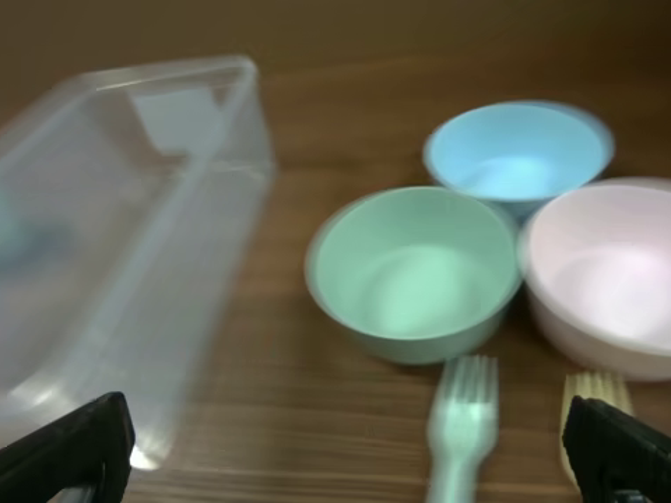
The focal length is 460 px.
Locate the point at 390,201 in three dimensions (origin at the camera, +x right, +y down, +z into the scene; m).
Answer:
(0.038, -0.033, 0.303)

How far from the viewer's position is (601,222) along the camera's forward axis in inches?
10.85

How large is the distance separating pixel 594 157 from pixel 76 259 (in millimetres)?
423

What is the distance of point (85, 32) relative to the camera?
61.7 cm

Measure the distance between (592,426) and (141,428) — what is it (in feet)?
0.777

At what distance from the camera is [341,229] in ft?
0.968

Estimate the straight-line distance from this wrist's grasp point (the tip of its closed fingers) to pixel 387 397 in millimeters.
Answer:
165

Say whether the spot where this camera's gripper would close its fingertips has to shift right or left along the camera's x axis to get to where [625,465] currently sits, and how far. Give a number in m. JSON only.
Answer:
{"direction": "right", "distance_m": 0.044}

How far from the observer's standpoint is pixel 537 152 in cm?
36.1

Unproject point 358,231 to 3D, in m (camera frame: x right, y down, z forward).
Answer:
(0.016, -0.014, 0.304)

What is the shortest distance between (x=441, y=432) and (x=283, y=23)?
52.2 centimetres

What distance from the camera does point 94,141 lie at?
16.48 inches

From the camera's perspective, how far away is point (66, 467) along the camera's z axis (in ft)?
0.247

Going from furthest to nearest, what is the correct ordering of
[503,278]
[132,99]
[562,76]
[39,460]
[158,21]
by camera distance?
[158,21], [562,76], [132,99], [503,278], [39,460]

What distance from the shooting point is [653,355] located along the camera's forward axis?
0.190 metres

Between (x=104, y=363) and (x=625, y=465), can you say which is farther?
(x=104, y=363)

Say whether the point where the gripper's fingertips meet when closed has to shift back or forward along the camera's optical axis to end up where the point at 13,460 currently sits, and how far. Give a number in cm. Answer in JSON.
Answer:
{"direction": "back", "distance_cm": 2.8}

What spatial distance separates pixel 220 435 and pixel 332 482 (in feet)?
0.234

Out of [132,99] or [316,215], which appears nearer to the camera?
[316,215]

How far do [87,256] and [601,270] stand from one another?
1.322 feet

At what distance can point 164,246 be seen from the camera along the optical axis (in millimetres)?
249

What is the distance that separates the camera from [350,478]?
0.740 ft

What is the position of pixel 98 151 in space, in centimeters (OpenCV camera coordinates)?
(-21.6, -9.1, 42.4)

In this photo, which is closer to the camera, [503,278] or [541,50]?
[503,278]

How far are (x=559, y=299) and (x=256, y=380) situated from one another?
0.190 meters

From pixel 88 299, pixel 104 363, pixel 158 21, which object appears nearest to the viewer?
pixel 104 363

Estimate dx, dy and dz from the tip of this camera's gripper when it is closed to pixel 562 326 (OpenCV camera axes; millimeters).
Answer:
(108, 3, 125)
